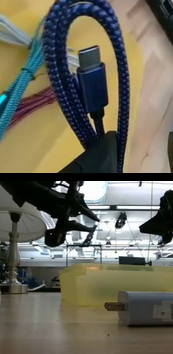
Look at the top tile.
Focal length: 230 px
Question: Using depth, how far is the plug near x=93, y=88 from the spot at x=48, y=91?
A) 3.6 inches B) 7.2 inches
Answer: B) 7.2 inches

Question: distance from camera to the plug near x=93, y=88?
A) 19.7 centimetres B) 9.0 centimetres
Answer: B) 9.0 centimetres

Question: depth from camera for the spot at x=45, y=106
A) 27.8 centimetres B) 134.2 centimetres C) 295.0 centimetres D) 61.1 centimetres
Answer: A) 27.8 centimetres

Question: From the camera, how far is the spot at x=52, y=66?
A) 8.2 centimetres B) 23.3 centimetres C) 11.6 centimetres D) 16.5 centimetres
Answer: A) 8.2 centimetres

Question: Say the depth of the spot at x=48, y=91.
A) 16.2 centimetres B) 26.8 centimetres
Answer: B) 26.8 centimetres

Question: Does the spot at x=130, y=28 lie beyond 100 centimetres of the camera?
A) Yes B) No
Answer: B) No

